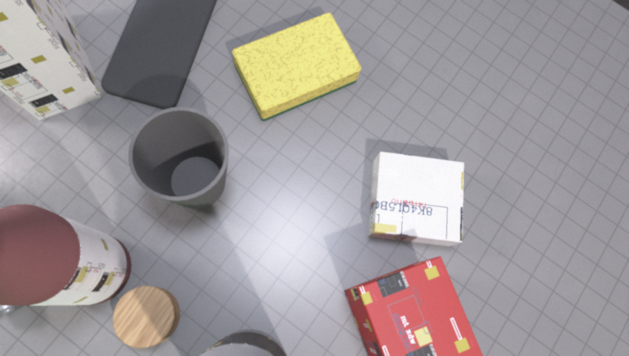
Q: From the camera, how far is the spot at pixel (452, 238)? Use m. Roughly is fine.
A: Approx. 0.42 m.
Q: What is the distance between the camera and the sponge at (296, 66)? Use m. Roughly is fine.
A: Approx. 0.45 m.
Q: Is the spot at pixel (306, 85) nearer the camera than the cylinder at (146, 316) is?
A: No.
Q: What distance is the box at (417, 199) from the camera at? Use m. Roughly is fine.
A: Approx. 0.43 m.
